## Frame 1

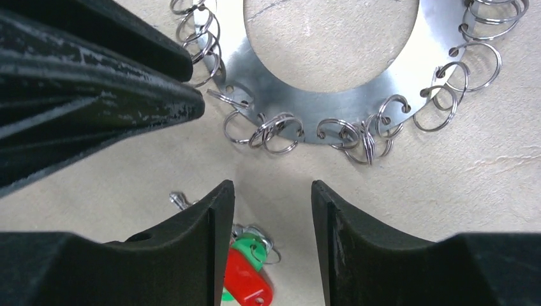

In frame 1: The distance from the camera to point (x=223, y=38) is 14.8 cm.
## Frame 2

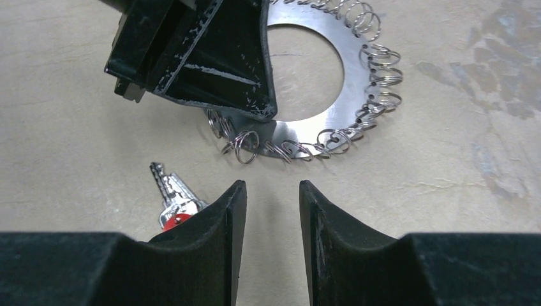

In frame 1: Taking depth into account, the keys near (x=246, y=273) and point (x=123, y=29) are 13.4 cm apart.
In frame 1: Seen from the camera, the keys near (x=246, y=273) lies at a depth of 16.0 cm.
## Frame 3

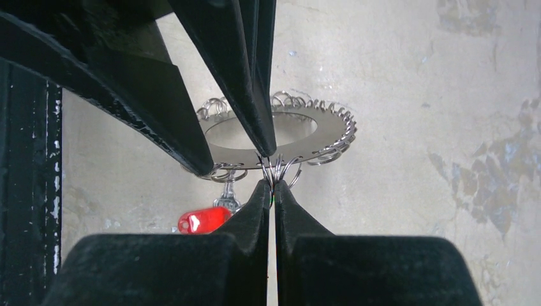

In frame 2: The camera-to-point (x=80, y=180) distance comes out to 18.1 cm.
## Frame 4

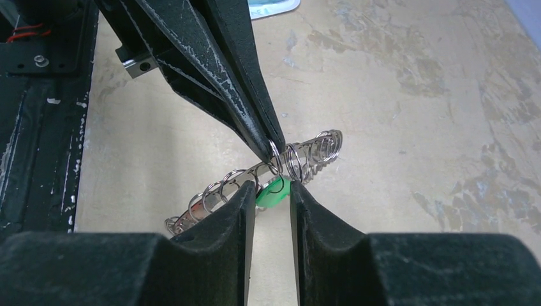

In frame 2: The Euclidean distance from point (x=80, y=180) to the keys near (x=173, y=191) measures 6.4 cm.
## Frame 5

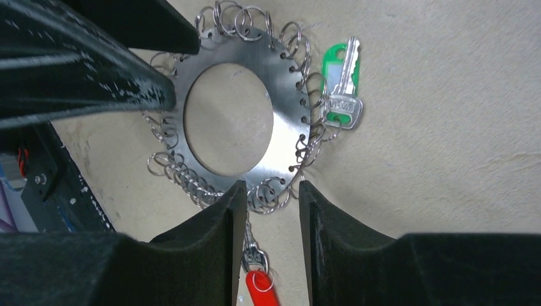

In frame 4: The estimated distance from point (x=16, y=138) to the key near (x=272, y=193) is 29.2 cm.
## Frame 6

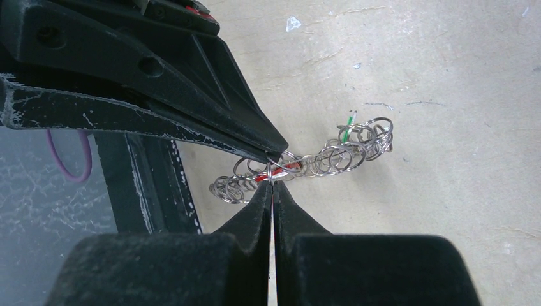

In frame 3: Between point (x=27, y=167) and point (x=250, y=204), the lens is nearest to point (x=250, y=204).
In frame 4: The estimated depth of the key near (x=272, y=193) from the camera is 15.7 cm.
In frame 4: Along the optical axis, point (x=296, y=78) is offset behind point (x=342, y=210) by 6.5 cm.
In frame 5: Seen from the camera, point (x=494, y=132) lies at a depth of 13.8 cm.
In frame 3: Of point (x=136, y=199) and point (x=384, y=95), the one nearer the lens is point (x=136, y=199).
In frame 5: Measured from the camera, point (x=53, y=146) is 33.1 cm away.
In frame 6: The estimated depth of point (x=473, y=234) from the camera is 25.3 cm.
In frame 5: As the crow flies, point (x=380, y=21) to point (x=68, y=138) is 35.0 cm.
